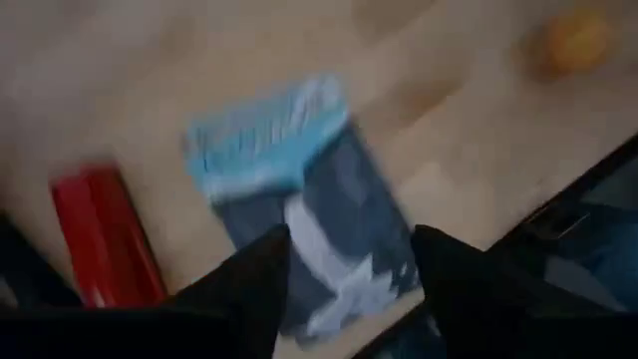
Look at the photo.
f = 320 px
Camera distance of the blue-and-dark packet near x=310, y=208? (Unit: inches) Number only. 12.4
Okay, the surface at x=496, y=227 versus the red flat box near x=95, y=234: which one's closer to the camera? red flat box near x=95, y=234
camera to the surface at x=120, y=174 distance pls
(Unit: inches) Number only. 12.1
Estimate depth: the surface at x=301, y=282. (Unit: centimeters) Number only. 31.5
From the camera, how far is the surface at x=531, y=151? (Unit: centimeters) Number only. 35.2
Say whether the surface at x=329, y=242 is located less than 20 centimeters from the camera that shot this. no
